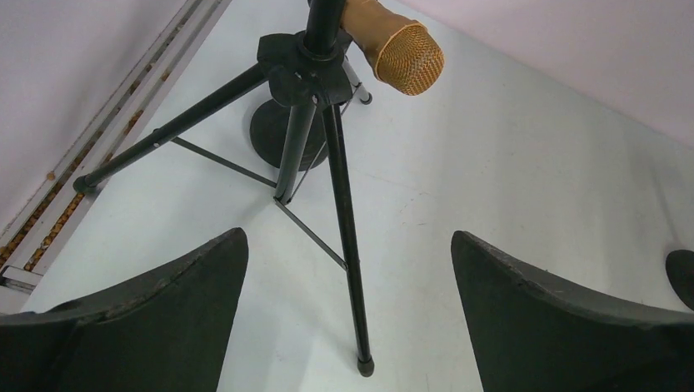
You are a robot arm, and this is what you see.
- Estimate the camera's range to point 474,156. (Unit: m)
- About 0.587m
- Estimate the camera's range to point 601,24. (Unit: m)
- About 0.635m
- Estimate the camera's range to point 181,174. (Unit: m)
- About 0.423m
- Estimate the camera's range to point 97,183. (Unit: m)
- About 0.387m
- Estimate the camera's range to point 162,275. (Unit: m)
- About 0.098m
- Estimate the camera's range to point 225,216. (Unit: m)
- About 0.420m
